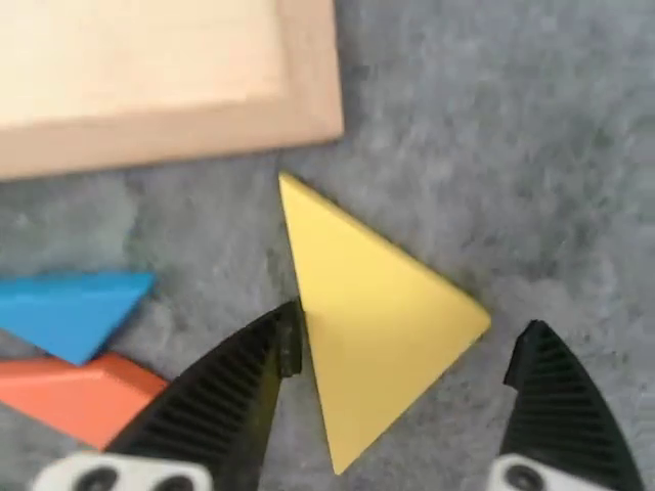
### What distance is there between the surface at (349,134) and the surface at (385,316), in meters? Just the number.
0.052

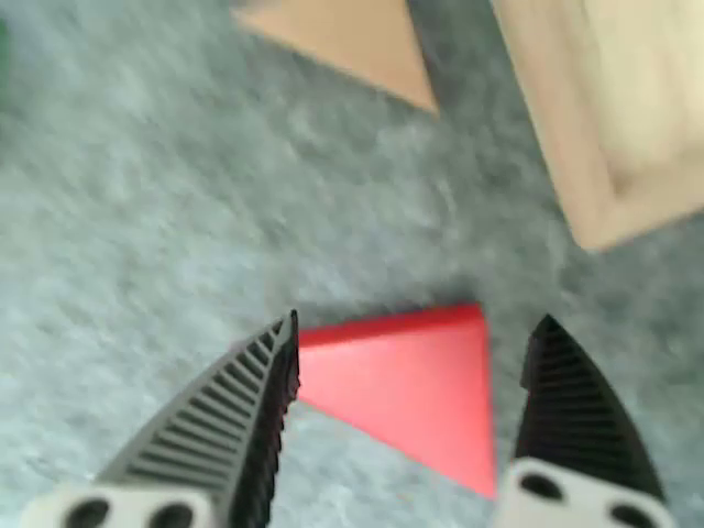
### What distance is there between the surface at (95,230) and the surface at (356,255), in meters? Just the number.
0.070

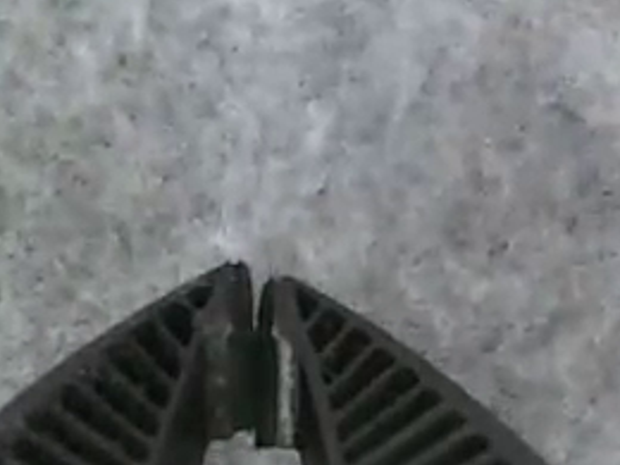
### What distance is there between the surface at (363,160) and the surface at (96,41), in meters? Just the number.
0.039

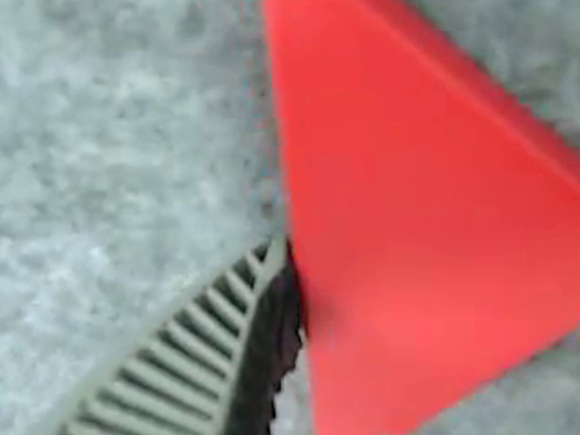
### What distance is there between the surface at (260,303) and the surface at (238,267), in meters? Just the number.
0.009

